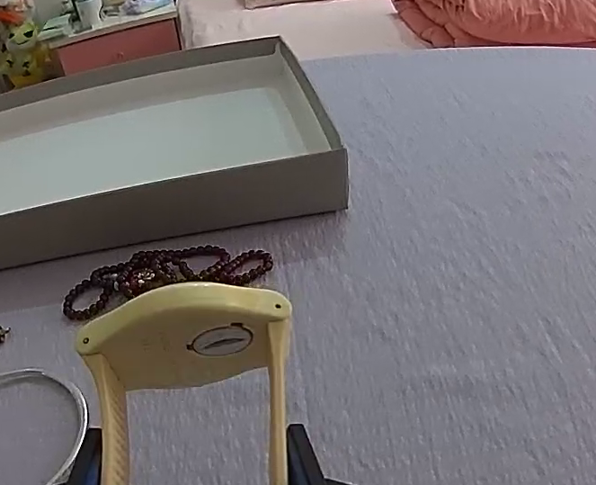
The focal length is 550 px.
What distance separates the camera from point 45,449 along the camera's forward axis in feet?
0.593

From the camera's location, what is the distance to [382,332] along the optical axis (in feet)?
0.719

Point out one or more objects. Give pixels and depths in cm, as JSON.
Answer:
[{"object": "yellow watch", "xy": [190, 340], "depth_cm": 11.1}]

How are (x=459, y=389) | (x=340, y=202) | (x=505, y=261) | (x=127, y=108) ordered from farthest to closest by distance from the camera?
(x=127, y=108)
(x=340, y=202)
(x=505, y=261)
(x=459, y=389)

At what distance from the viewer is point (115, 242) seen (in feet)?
0.888

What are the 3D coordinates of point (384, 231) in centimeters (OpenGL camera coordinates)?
(4.3, 0.6, -27.1)

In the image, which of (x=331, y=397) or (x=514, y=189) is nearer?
(x=331, y=397)

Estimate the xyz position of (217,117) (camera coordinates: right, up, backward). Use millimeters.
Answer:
(-55, 89, -385)

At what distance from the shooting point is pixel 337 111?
38.3 cm

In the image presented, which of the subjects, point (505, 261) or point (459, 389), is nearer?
point (459, 389)

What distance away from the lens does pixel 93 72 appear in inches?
16.34

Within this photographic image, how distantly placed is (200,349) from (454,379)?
120 mm

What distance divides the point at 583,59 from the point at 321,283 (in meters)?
0.399

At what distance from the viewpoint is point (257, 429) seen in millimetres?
187

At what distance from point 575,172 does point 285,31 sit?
1.321m

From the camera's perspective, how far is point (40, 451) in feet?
0.590

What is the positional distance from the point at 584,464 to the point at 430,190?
17.0 centimetres

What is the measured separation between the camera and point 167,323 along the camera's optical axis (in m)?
0.108
